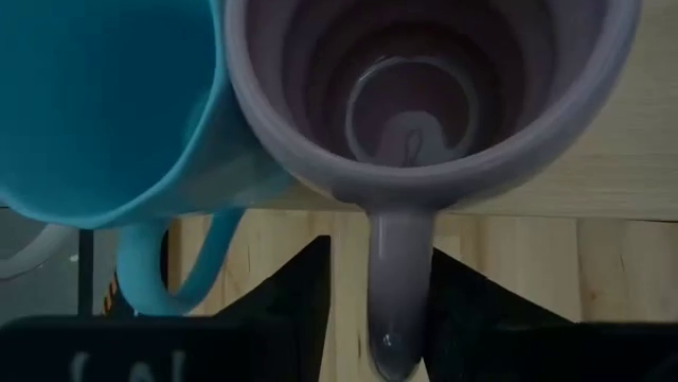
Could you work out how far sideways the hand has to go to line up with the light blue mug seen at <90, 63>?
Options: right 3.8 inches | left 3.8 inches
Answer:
left 3.8 inches
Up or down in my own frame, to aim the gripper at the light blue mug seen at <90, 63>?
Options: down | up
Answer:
up
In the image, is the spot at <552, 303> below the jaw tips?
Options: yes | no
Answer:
yes
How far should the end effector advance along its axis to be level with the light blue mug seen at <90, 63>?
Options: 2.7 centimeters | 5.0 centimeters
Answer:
2.7 centimeters
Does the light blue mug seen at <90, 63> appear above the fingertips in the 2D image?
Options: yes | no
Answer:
yes
